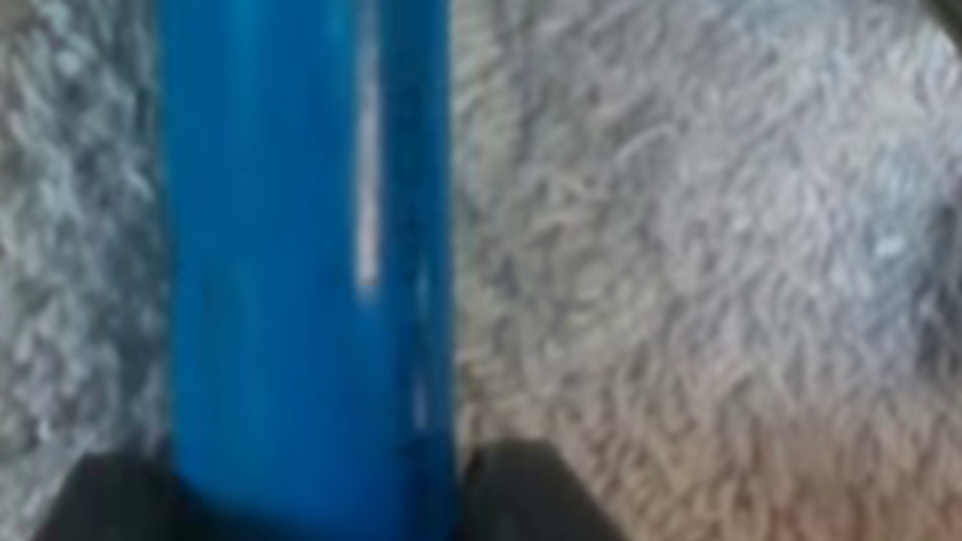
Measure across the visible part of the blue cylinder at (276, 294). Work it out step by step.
True size ≈ 1.4 cm
Edges: (177, 296), (450, 292)
Size in the image = √((450 − 177)² + (296 − 292)²) = 273 px
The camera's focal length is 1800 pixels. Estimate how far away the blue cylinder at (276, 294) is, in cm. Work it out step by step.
Distance = focal length × true size ÷ size in the image = 1800 × 1.4 ÷ 273 = 9.2 cm
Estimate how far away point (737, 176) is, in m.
0.129
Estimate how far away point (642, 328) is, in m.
0.128
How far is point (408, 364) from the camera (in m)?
0.093
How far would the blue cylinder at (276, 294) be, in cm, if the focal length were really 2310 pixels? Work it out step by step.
Distance = focal length × true size ÷ size in the image = 2310 × 1.4 ÷ 273 = 11.8 cm
